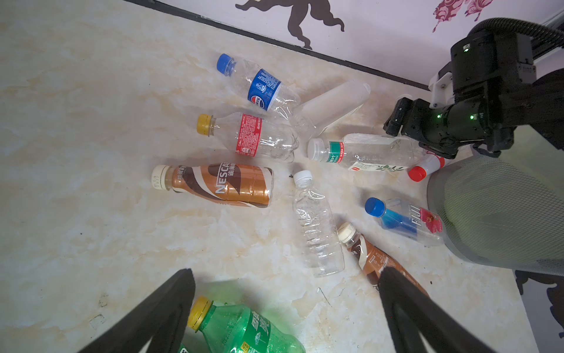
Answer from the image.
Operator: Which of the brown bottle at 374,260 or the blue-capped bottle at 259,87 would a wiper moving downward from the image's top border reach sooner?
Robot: the blue-capped bottle
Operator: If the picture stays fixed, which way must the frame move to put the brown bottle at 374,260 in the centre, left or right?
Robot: right
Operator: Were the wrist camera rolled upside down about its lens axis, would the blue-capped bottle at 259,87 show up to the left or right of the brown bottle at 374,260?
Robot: right
